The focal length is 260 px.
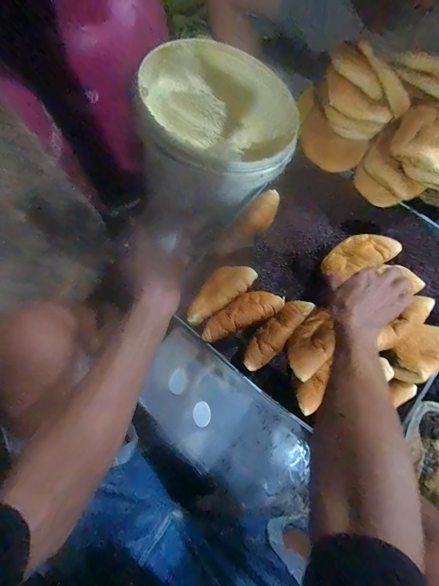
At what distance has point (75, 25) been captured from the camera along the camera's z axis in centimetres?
43.2

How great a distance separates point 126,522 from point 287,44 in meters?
1.02

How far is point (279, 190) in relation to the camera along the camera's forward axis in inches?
21.06

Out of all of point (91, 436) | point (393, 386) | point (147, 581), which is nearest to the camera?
point (91, 436)

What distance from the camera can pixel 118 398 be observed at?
293mm

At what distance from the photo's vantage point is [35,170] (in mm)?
393

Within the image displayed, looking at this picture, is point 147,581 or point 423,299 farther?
point 423,299

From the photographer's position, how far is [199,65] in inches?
21.24

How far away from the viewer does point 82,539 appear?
30.6cm

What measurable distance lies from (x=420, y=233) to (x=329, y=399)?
0.43 metres

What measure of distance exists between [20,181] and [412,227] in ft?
2.27

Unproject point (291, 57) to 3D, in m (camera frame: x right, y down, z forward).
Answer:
(0.185, -0.603, 0.677)

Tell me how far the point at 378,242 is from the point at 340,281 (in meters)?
0.10

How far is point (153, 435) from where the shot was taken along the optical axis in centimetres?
45.0

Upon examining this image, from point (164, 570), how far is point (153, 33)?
939 mm

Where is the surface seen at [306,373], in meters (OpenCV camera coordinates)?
(0.141, 0.131, 0.428)

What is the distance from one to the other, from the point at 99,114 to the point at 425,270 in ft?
2.56

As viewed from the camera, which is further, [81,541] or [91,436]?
[81,541]

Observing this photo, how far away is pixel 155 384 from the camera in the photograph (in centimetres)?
48.4

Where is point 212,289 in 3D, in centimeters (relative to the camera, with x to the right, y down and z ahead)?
(-1.3, -0.6, 48.3)

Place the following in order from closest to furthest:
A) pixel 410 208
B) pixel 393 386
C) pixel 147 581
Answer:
1. pixel 147 581
2. pixel 393 386
3. pixel 410 208

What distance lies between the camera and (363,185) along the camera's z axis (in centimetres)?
51.7

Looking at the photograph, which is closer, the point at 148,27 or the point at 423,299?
the point at 423,299
